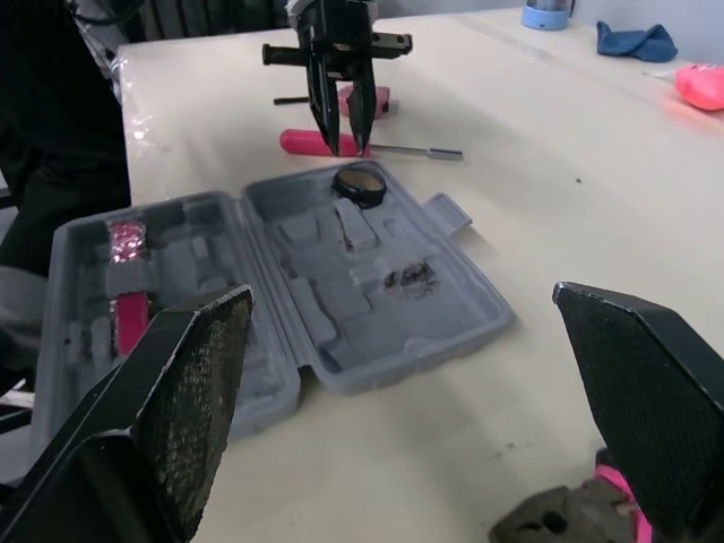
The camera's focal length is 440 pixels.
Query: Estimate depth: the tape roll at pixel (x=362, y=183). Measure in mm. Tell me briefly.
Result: It's roughly 349 millimetres from the lens.
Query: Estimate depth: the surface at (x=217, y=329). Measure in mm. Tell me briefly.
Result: It's roughly 81 millimetres from the lens.
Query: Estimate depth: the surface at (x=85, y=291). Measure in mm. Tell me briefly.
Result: It's roughly 281 millimetres from the lens.
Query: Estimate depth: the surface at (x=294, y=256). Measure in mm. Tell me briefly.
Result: It's roughly 304 millimetres from the lens.
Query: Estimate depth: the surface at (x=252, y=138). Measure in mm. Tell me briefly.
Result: It's roughly 448 millimetres from the lens.
